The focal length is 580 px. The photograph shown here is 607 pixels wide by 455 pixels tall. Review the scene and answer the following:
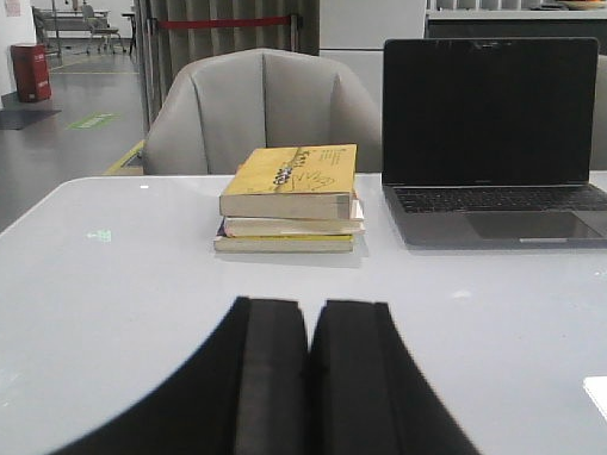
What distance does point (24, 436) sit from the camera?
15.14 inches

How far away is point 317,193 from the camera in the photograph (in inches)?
24.53

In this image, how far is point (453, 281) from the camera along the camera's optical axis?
575mm

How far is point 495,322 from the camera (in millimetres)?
504

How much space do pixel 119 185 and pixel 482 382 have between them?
2.019ft

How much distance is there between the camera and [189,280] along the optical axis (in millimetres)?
586

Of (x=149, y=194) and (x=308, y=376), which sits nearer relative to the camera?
(x=308, y=376)

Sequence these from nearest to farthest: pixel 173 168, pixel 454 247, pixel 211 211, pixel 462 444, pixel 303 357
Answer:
1. pixel 462 444
2. pixel 303 357
3. pixel 454 247
4. pixel 211 211
5. pixel 173 168

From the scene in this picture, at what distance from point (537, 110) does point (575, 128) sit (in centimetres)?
6.1

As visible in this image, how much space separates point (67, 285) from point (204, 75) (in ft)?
2.14

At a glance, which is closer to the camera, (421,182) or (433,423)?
(433,423)

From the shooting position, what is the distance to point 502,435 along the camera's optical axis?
37.8cm

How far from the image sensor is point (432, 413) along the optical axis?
81mm

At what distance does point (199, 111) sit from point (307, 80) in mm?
224

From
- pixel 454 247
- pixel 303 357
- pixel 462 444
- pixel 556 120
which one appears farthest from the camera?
pixel 556 120

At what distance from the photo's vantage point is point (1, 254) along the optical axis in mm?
649

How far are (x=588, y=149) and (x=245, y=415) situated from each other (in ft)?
2.83

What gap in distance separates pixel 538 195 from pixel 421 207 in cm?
16.8

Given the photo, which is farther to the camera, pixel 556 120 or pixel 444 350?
pixel 556 120

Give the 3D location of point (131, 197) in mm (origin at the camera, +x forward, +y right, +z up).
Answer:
(818, -239, 43)

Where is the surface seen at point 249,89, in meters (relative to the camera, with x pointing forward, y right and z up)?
(1.166, -0.108, 0.276)

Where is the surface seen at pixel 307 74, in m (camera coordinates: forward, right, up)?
(1.169, 0.007, 0.309)

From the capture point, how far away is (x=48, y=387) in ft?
1.42
